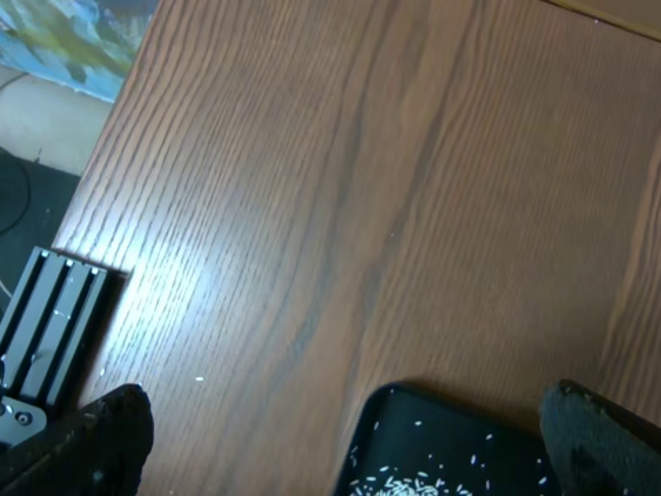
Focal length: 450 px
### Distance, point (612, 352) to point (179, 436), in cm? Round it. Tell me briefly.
As the crow flies, point (612, 352) to point (179, 436) is 30 cm.

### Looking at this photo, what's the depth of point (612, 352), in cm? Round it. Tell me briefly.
In camera coordinates, point (612, 352) has a depth of 31 cm.

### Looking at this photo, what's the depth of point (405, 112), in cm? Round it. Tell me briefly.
Looking through the camera, point (405, 112) is about 33 cm away.

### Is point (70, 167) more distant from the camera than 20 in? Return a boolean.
True

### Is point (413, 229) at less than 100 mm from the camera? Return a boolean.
False

